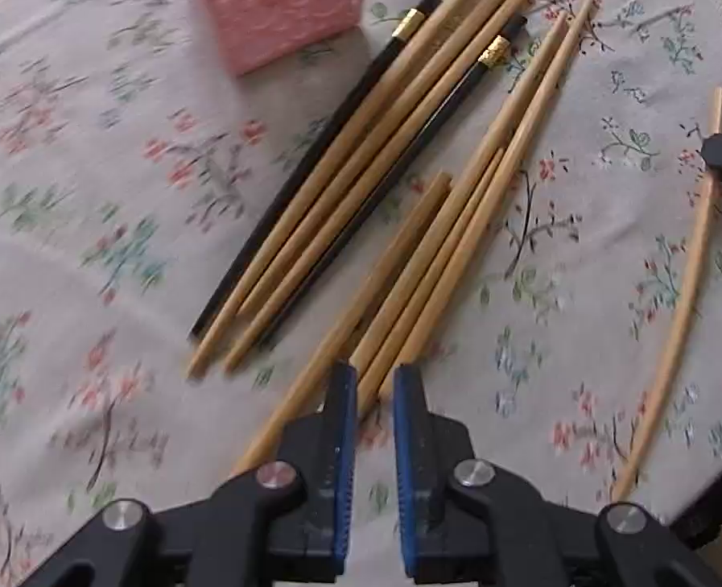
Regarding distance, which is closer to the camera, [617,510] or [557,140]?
[617,510]

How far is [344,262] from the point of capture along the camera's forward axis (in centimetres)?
19.5

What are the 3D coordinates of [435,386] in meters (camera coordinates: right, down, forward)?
(0.029, 0.037, 0.192)

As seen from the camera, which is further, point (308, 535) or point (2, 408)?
point (2, 408)

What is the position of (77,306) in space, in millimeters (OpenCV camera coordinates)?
(-120, 7, 186)

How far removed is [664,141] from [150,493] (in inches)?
11.41

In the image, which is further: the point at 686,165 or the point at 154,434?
the point at 686,165

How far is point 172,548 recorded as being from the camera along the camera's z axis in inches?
2.59

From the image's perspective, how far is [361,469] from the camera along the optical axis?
187 millimetres

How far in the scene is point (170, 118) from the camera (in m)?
0.197

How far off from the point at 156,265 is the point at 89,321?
0.039 m

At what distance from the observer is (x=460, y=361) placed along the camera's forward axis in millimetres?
193

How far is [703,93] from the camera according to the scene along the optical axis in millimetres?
215

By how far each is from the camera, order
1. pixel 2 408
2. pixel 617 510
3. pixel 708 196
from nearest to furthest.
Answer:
pixel 617 510 → pixel 2 408 → pixel 708 196

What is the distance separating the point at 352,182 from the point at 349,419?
0.390 feet

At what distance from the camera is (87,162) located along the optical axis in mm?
192

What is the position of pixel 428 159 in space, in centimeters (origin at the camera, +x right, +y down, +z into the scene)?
(2.8, -5.6, 20.2)

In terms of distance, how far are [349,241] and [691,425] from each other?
0.605 ft

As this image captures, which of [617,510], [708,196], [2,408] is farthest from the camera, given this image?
[708,196]

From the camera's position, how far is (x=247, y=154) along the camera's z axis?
0.647 ft

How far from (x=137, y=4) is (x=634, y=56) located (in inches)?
10.36

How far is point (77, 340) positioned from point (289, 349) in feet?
0.300

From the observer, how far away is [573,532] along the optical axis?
6.8 cm
